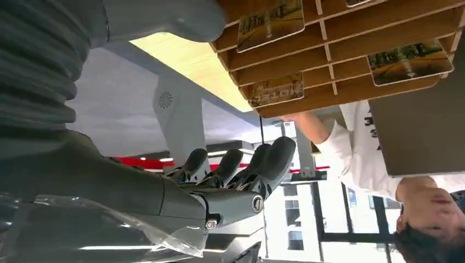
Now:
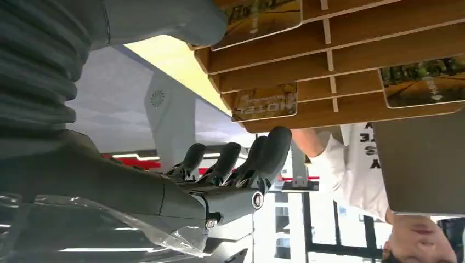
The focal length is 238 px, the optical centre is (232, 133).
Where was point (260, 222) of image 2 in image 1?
[270, 216]
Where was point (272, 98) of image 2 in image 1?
[282, 86]
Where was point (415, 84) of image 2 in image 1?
[395, 65]
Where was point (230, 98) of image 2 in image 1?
[246, 90]
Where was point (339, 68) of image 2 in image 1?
[336, 58]
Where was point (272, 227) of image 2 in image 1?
[283, 221]
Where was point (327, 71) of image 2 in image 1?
[326, 61]
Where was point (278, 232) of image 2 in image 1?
[289, 225]
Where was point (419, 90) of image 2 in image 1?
[398, 70]
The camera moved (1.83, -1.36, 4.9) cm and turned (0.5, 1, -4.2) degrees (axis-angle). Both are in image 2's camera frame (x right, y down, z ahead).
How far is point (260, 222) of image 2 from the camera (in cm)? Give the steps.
Same point in image 1: (270, 216)
Lens distortion: small
With the camera's turn undone = (270, 216) rotated by (-0.5, -1, 4.2) degrees = (260, 221)
Shift in y = 221 − 222 = -1 px, too small to triangulate
Depth ≈ 493.0 cm
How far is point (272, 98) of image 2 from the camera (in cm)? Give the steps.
Same point in image 1: (282, 86)
Lens distortion: small
With the camera's turn undone = (282, 86) rotated by (-0.5, -1, 4.2) degrees = (281, 92)
Shift in x = 281 − 272 = 9 px, too small to triangulate
Depth ≈ 19.9 cm
